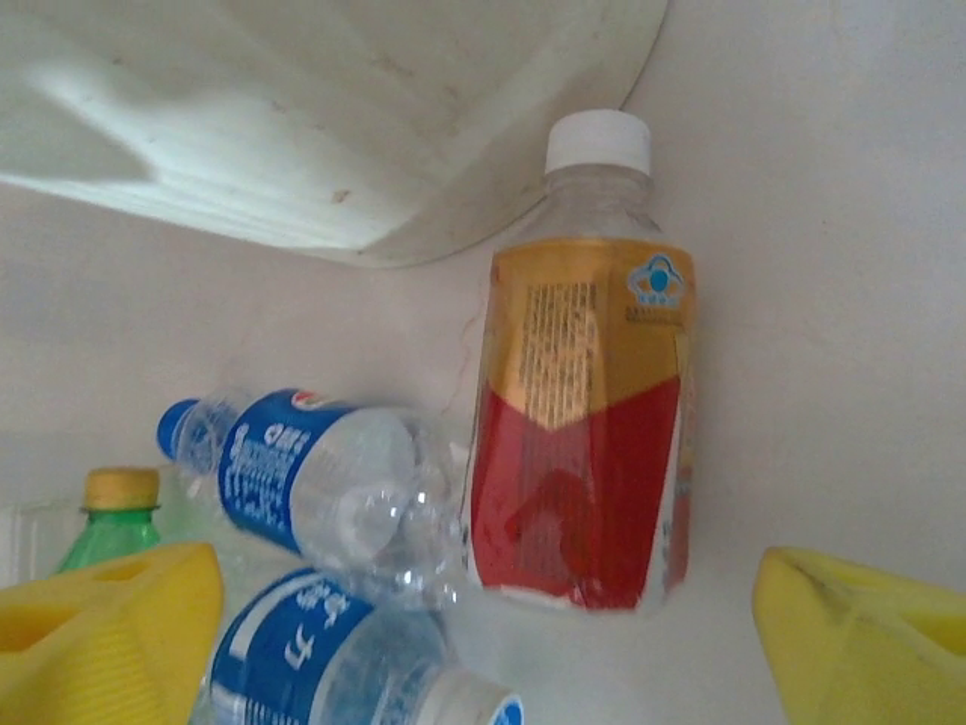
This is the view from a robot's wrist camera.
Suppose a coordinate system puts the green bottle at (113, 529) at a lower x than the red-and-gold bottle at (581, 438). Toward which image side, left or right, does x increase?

Right.

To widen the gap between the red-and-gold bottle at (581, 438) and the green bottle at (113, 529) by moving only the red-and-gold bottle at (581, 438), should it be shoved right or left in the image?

Right.

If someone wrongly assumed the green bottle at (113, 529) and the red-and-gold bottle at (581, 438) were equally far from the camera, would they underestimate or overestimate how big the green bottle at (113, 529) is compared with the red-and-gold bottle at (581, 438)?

Underestimate.

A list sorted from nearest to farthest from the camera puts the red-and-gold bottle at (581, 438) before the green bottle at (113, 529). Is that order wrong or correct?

Correct.

